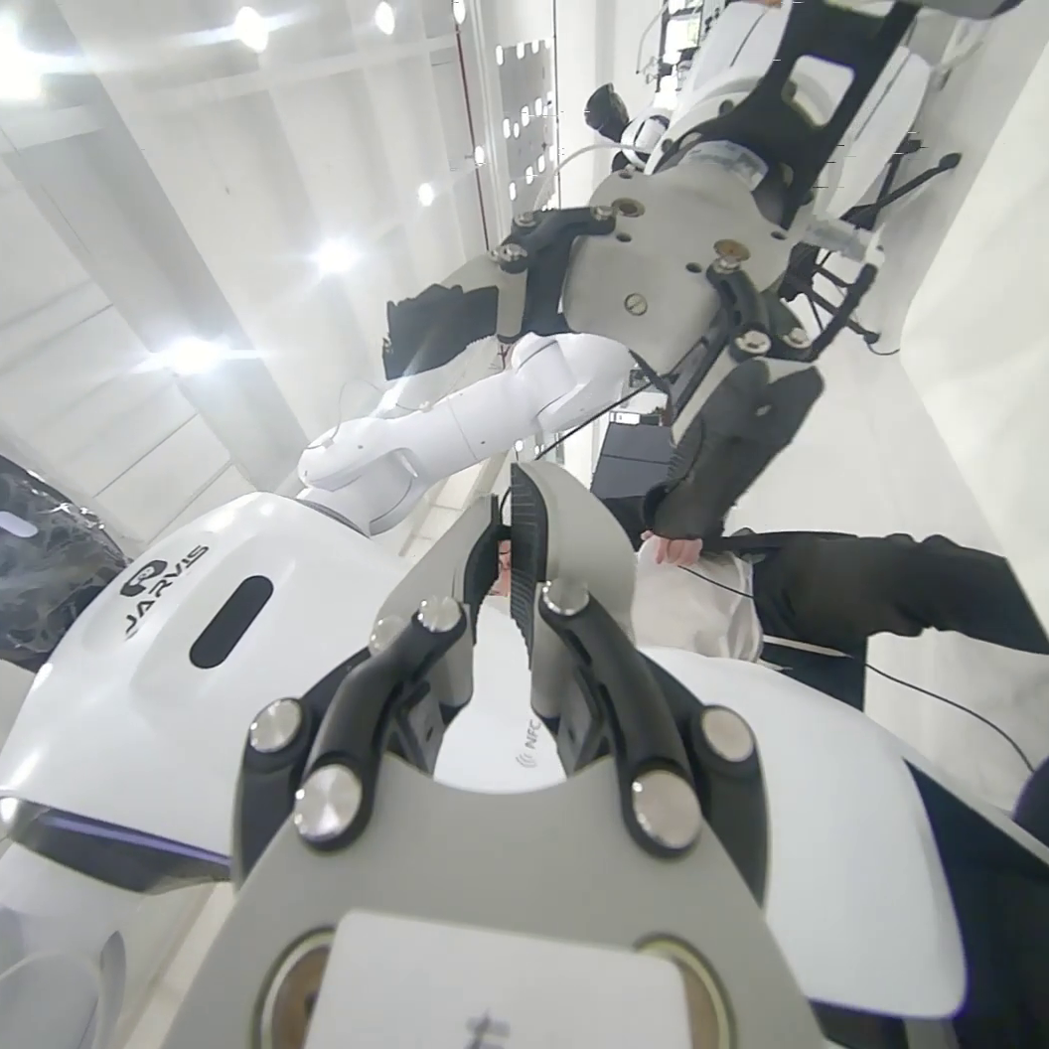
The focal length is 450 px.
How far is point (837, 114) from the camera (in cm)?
15.2
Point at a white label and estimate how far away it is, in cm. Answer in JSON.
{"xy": [403, 981], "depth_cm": 4.6}
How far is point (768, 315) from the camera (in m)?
0.14
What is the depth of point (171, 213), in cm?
341.3
